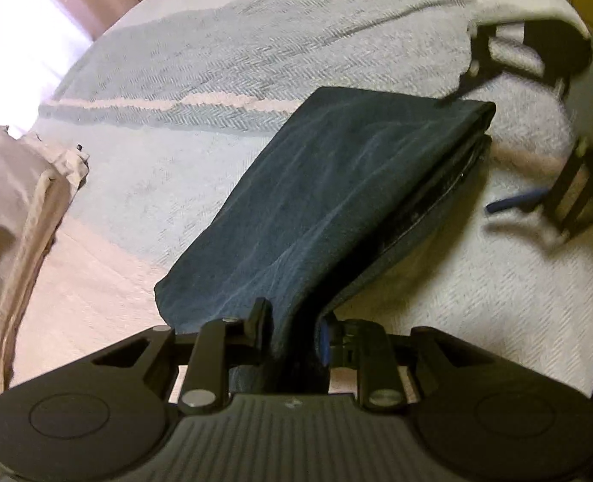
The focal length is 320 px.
Tell me: the pale bed cover at (173, 87) or the point at (221, 223), which is nearer the camera?
A: the point at (221, 223) B: the pale bed cover at (173, 87)
A
The point at (552, 353) nearer to the lens than the point at (156, 133)?
A: Yes B: No
A
What depth does the camera see the beige pillow at (23, 198) at?
A: 33.6 inches B: 5.0 inches C: 17.8 inches D: 9.4 inches
C
Estimate how far from the lens the point at (223, 77) is.
A: 78.4 inches B: 37.3 inches C: 17.7 inches
C
